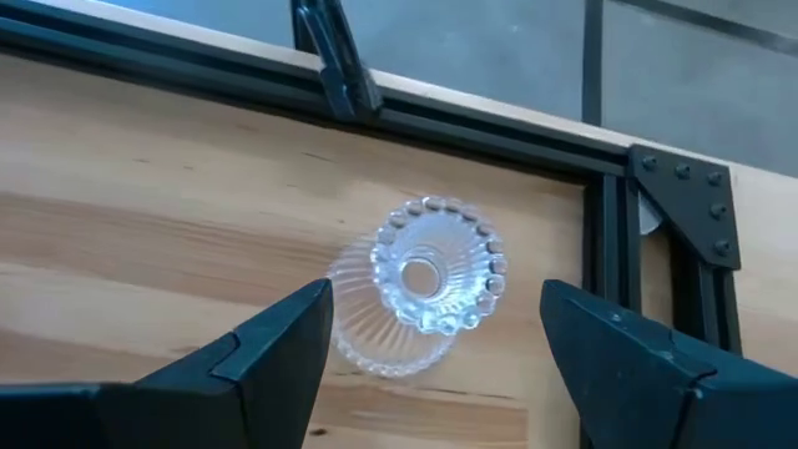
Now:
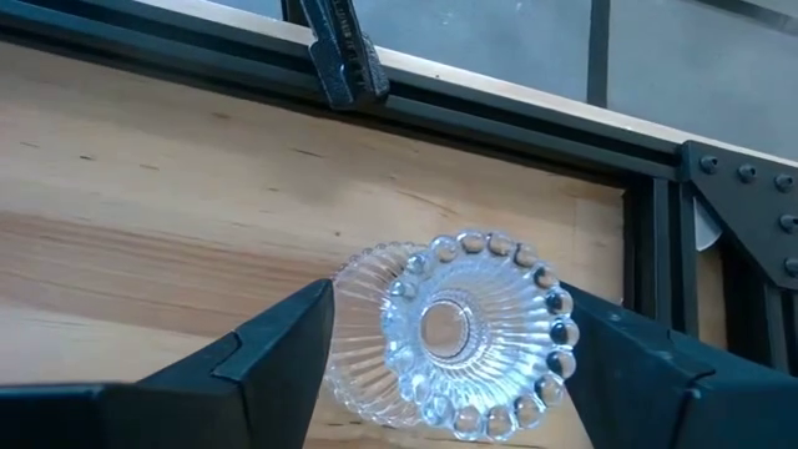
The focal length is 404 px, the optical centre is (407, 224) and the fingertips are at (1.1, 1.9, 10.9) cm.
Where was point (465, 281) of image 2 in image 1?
[436, 237]
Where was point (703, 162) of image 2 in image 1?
[645, 162]
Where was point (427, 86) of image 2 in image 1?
[417, 102]
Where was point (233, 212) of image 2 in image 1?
[258, 204]
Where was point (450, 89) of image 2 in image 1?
[437, 104]
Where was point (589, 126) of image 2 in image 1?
[553, 134]
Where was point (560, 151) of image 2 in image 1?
[528, 154]
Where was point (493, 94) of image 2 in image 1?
[473, 108]
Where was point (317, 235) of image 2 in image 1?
[325, 222]
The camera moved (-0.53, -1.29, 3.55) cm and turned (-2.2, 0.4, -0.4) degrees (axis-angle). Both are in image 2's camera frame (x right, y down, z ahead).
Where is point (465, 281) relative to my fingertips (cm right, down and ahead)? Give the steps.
Same point in image 1: (436, 237)
Lens distortion: small
Corrected for the turn = (436, 237) rotated by (2.2, -0.4, 0.4) degrees = (433, 222)
Shift in y = 222 − 281 = -59 px
Pixels from centre = 222 − 224 = -2 px
Depth = (focal length × move down − pixels from centre × move ahead) ÷ shift = (404 × (-1.29) − (-2) × 3.55) ÷ (-59) = (-521.16 − (-7.1)) ÷ (-59) = -514.06 ÷ (-59) = 8.7 cm
Right of the camera = (x − centre x) × depth ÷ focal length = (465 − 407) × 8.7 ÷ 404 = 1.2 cm
Down from the camera = (y − centre y) × depth ÷ focal length = (281 − 224) × 8.7 ÷ 404 = 1.2 cm
Offset = (right, down, depth) − fingertips = (1.2, 1.2, 8.7) − (1.1, 1.9, 10.9) = (0.1, -0.7, -2.2) cm
Between the fingers? maybe
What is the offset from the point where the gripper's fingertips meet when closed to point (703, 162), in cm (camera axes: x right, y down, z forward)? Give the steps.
Same point in image 1: (645, 162)
Lens distortion: small
Corrected for the turn = (645, 162) rotated by (2.2, -0.4, 0.4) degrees = (643, 148)
Shift in x = 643 − 703 = -60 px
Pixels from centre = 643 − 407 = 236 px
Depth = (focal length × move right − pixels from centre × move ahead) ÷ shift = (404 × (-0.53) − 236 × 3.55) ÷ (-60) = (-214.12 − 837.8) ÷ (-60) = -1051.92 ÷ (-60) = 17.5 cm
Right of the camera ≈ 13.0 cm
Down from the camera ≈ -2.7 cm
Offset = (right, down, depth) − fingertips = (13.0, -2.7, 17.5) − (1.1, 1.9, 10.9) = (11.9, -4.6, 6.6) cm
Between the fingers? no
